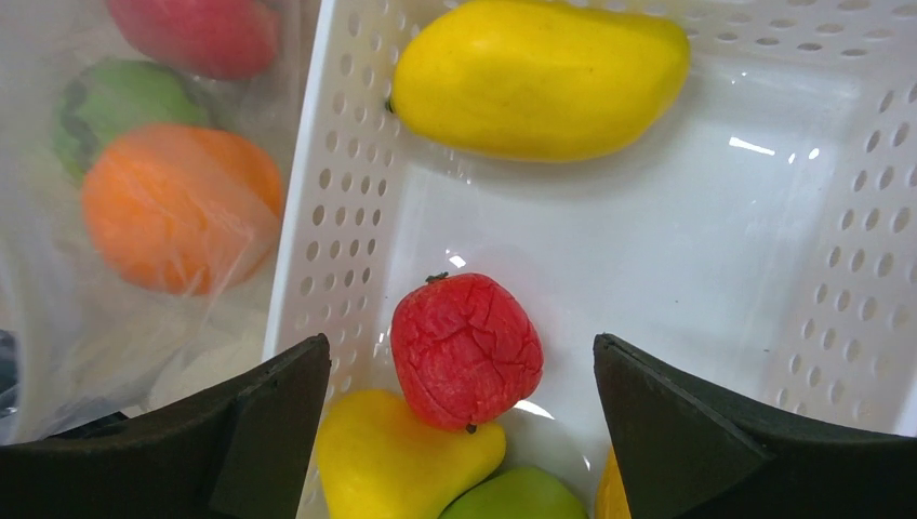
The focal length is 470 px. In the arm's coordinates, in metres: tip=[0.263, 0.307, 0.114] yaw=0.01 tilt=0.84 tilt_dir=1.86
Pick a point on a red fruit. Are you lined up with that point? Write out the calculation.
Red fruit: at (465, 348)
Where the gripper would land if it went straight down: (491, 330)
Error right in the picture ≈ -0.009 m
Error up in the picture ≈ -0.007 m
Picture right, in the arm's axes = (cos(yaw), sin(yaw)) = (cos(0.01), sin(0.01)) = (1.000, 0.010)
Picture up, in the arm's axes = (-sin(yaw), cos(yaw)) = (-0.010, 1.000)
Move = error right · picture right + error up · picture up = -0.009 · (1.000, 0.010) + (-0.007) · (-0.010, 1.000) = (-0.009, -0.007) m
New position = tip + move = (0.263, 0.307) + (-0.009, -0.007) = (0.254, 0.300) m
Distance to move = √((-0.009)² + (-0.007)²) = 0.011 m
Lined up (within 0.02 m)? 0.011 < 0.02, so yes
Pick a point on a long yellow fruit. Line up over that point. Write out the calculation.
Long yellow fruit: at (537, 78)
Where the gripper would land if it went straight down: (491, 330)
Error right in the picture ≈ 0.018 m
Error up in the picture ≈ 0.096 m
Picture right, in the arm's axes = (cos(yaw), sin(yaw)) = (cos(0.01), sin(0.01)) = (1.000, 0.010)
Picture up, in the arm's axes = (-sin(yaw), cos(yaw)) = (-0.010, 1.000)
Move = error right · picture right + error up · picture up = 0.018 · (1.000, 0.010) + 0.096 · (-0.010, 1.000) = (0.017, 0.096) m
New position = tip + move = (0.263, 0.307) + (0.017, 0.096) = (0.280, 0.403) m
Distance to move = √(0.017² + 0.096²) = 0.097 m
Lined up to begin with (within 0.02 m)? 0.097 ≥ 0.02, so no
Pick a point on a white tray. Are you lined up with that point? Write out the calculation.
White tray: at (758, 238)
Where the gripper would land if it went straight down: (491, 330)
Error right in the picture ≈ 0.107 m
Error up in the picture ≈ 0.038 m
Picture right, in the arm's axes = (cos(yaw), sin(yaw)) = (cos(0.01), sin(0.01)) = (1.000, 0.010)
Picture up, in the arm's axes = (-sin(yaw), cos(yaw)) = (-0.010, 1.000)
Move = error right · picture right + error up · picture up = 0.107 · (1.000, 0.010) + 0.038 · (-0.010, 1.000) = (0.107, 0.039) m
New position = tip + move = (0.263, 0.307) + (0.107, 0.039) = (0.370, 0.346) m
Distance to move = √(0.107² + 0.039²) = 0.114 m
Lined up (within 0.02 m)? 0.114 ≥ 0.02, so no
